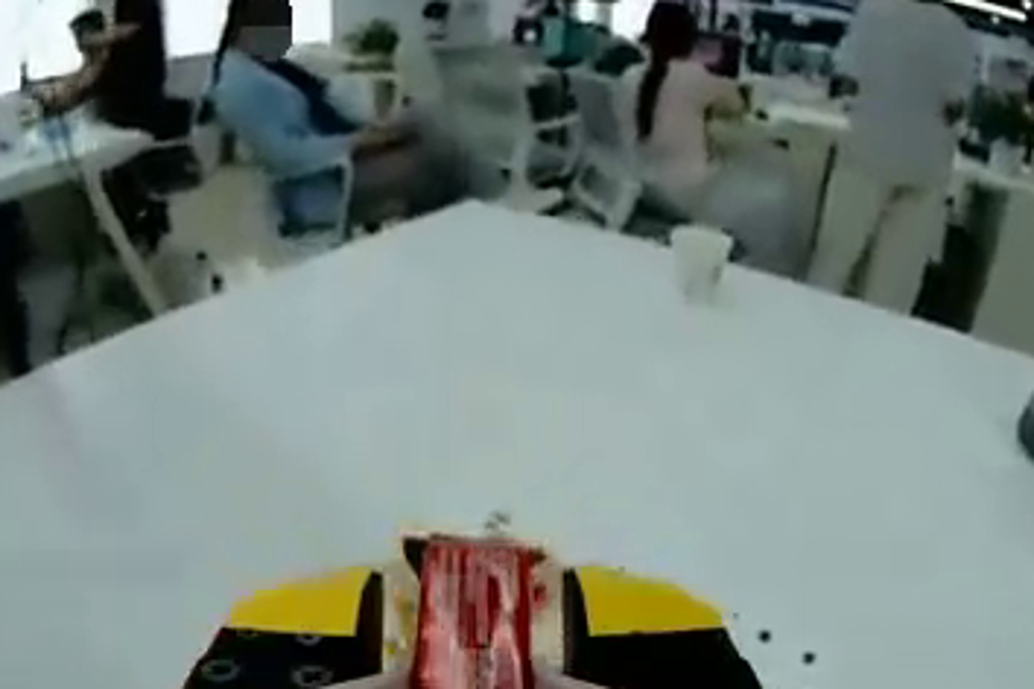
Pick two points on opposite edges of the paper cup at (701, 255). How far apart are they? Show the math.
Real size: about 8.9 cm
Edge pixels: (701, 226), (701, 299)
Apparent size = 299 - 226 = 73 px
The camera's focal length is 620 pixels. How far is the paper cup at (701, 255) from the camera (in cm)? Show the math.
Depth = focal length * real size / apparent size = 620 * 8.9 / 73 = 75.6 cm
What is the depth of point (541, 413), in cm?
52.6
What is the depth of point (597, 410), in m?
0.527
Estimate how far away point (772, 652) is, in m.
0.290
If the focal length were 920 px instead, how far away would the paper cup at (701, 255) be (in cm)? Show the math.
Depth = focal length * real size / apparent size = 920 * 8.9 / 73 = 112.2 cm
